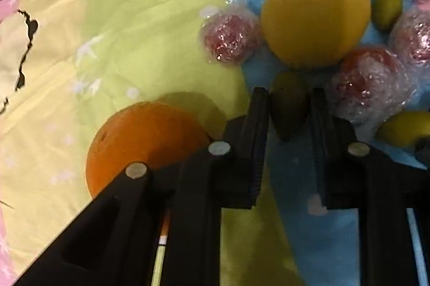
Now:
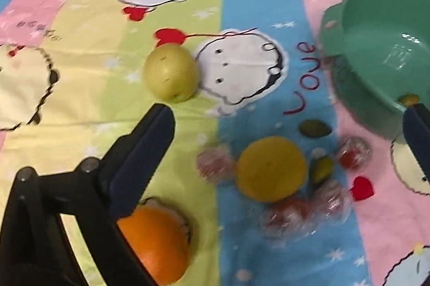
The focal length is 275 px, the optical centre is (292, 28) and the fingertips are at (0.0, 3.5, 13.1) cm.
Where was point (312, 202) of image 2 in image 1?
[394, 46]
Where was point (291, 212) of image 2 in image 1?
[370, 65]
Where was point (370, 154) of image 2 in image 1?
out of view
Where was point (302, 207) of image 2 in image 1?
[382, 54]
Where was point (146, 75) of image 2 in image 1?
out of view
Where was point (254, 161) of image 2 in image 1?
out of view
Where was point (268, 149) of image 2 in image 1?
out of view
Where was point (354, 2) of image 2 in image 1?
out of view
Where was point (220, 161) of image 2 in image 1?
[236, 21]
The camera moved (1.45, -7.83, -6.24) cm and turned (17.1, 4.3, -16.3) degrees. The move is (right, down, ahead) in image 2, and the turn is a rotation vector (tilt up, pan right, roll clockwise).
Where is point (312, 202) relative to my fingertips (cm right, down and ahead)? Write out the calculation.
Match in image 1: (394, 46)
Lens distortion: noticeable, but triangulation still works here
Without the rotation = (394, 46) rotated by (-17.1, -4.3, 16.3) degrees = (357, 158)
Shift in x = 357 - 312 = 45 px
Pixels from centre = 357 - 292 = 65 px
Depth = (focal length · move right - pixels from centre · move ahead) / shift = (275 · 1.45 - 65 · (-6.24)) / 45 = (398.75 - (-405.6)) / 45 = 804.35 / 45 = 17.9 cm
Right of the camera ≈ 1.6 cm
Down from the camera ≈ 13.4 cm
Offset = (right, down, depth) - fingertips = (1.6, 13.4, 17.9) - (0.0, 3.5, 13.1) = (1.6, 9.9, 4.8) cm
Would the fingertips close on that exact spot? no
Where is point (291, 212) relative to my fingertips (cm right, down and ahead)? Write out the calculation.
Match in image 1: (370, 65)
Lens distortion: too large to triangulate
Depth ≈ 16.2 cm
Right of the camera ≈ -0.1 cm
Down from the camera ≈ 13.0 cm
Offset = (right, down, depth) - fingertips = (-0.1, 13.0, 16.2) - (0.0, 3.5, 13.1) = (-0.1, 9.5, 3.1) cm
Would the fingertips close on that exact spot? no
